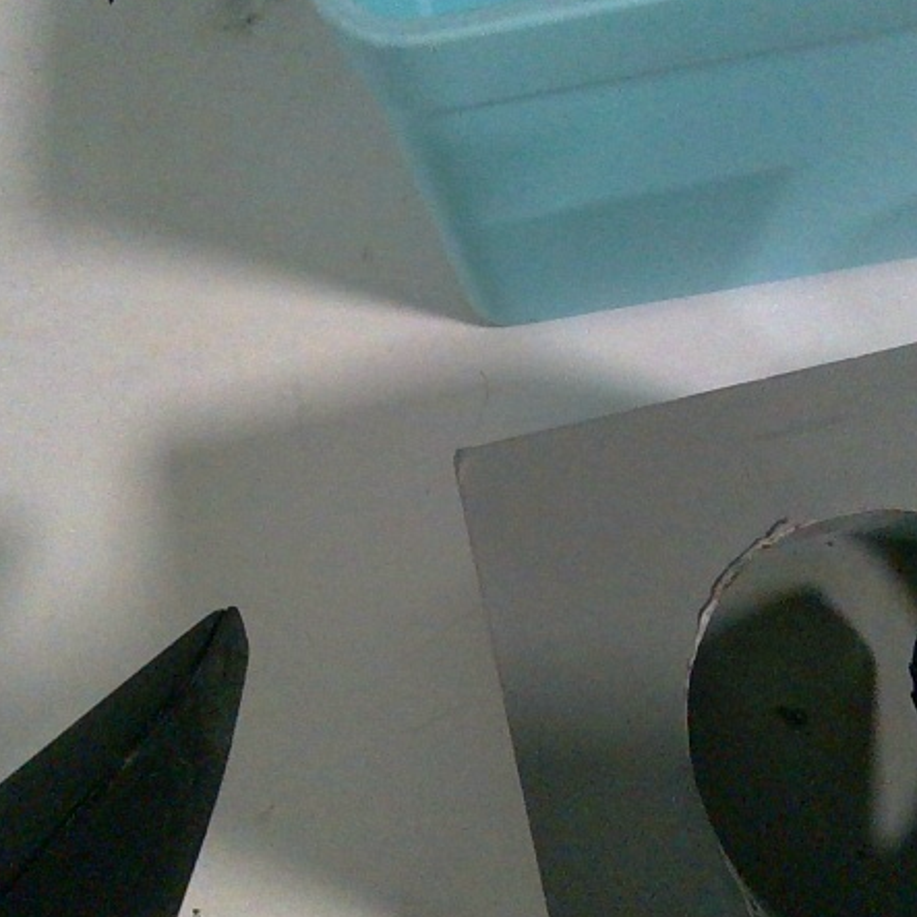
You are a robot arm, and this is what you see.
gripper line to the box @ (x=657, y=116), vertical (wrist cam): 0.051 metres up
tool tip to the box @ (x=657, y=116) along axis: 0.051 metres
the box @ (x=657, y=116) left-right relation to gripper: Right
